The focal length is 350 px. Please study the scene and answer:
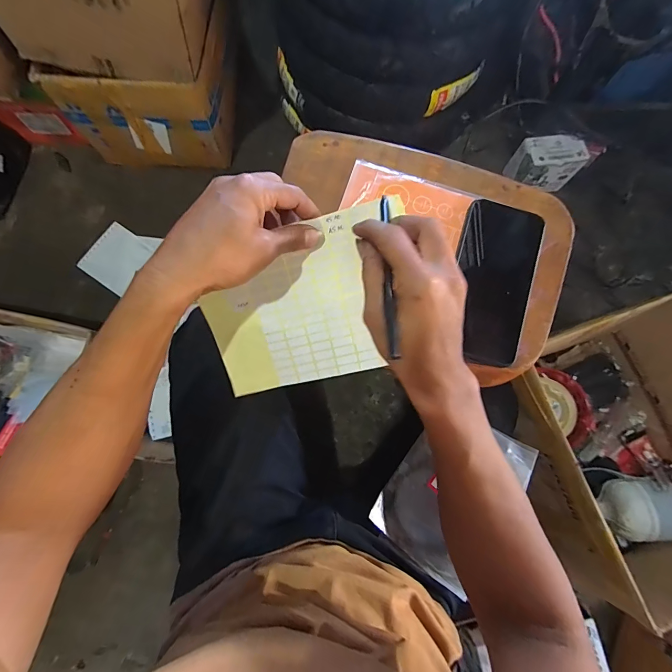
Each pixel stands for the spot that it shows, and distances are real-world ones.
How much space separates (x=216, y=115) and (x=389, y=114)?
1.236ft

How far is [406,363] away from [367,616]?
1.004 feet

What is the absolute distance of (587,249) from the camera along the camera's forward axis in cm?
87.7

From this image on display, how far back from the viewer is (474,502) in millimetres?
288

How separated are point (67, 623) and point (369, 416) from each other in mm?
736

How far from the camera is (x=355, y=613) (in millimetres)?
380

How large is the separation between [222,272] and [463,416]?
213mm

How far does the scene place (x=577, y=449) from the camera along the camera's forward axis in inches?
29.23

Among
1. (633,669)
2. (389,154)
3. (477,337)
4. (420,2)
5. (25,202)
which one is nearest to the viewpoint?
(477,337)

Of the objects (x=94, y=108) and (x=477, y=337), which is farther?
(x=94, y=108)

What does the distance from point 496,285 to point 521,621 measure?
290 mm

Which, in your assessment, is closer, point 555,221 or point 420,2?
point 555,221

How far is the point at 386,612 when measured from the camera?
38.9 cm

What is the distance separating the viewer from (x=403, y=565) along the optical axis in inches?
18.44

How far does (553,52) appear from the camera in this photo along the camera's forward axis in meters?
0.798

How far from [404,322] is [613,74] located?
866 millimetres

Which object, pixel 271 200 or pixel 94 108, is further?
pixel 94 108

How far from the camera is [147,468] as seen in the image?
2.504ft

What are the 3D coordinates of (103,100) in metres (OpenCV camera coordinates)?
(-0.470, -0.475, 0.713)

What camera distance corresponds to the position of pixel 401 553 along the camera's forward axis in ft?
1.548

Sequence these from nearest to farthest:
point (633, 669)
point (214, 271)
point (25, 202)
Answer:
point (214, 271) → point (633, 669) → point (25, 202)

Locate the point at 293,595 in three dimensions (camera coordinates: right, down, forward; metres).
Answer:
(-0.045, 0.275, 0.375)

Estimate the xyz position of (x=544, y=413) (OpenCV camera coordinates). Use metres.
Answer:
(0.339, 0.127, 0.575)
